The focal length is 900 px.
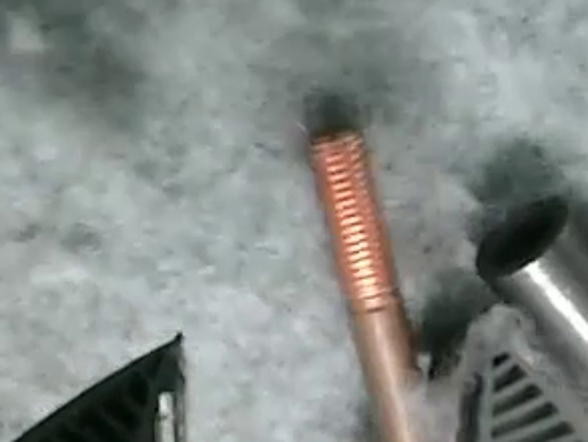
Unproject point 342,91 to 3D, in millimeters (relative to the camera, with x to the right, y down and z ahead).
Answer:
(8, -21, 148)

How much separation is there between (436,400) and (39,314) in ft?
0.236

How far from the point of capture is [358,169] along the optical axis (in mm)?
149

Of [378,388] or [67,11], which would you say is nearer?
[67,11]

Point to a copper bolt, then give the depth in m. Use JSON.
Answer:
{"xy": [364, 280], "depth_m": 0.153}

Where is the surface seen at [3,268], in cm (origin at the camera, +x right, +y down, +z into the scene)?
(-4.9, 0.8, 14.9)

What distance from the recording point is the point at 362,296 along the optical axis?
154mm

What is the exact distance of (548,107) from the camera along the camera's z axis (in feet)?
0.503

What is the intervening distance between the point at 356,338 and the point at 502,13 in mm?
59

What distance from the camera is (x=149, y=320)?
155 mm

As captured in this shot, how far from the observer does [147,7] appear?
0.139m

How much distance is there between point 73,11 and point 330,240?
0.185 feet

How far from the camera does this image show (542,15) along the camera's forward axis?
0.149 m

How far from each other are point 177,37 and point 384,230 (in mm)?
47

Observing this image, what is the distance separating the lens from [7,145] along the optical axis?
14.3cm

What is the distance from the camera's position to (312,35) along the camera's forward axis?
14.4cm

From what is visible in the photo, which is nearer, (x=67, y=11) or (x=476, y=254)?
(x=67, y=11)
